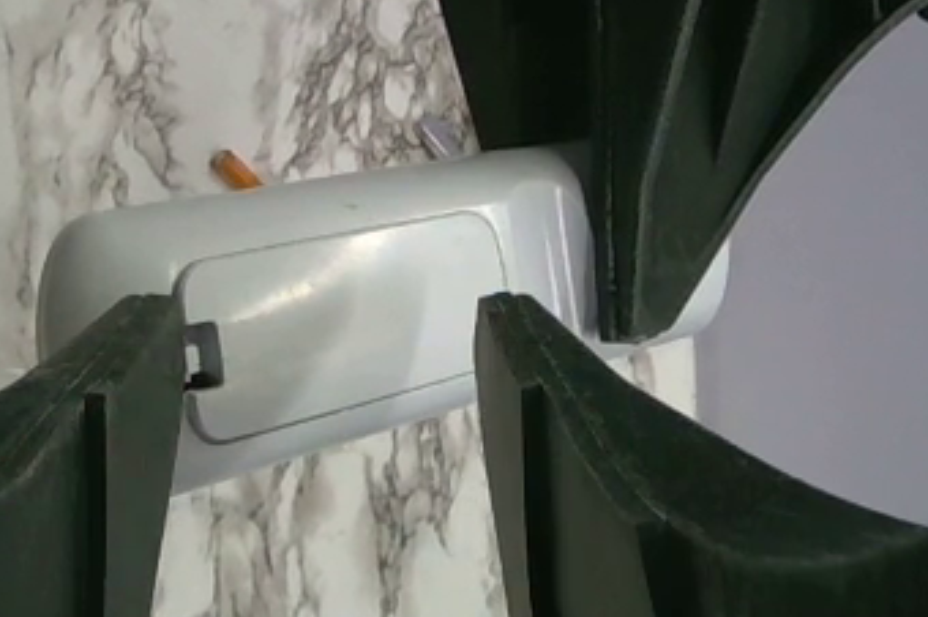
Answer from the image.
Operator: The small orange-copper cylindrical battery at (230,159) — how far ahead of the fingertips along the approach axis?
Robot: Estimated 21.8 cm.
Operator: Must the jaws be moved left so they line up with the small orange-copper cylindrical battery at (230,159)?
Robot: yes
